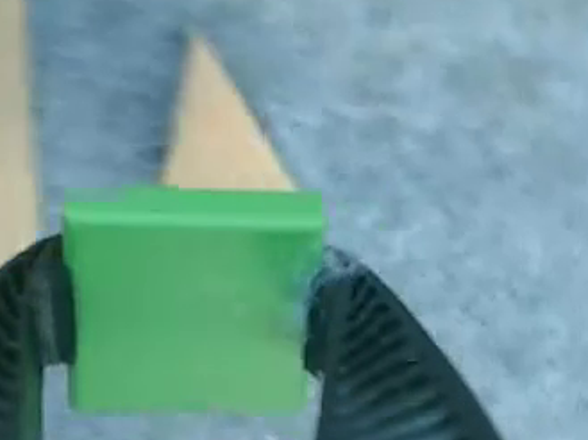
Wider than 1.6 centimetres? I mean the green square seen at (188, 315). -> Yes
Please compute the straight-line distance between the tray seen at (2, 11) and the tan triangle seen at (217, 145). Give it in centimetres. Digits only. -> 5.3
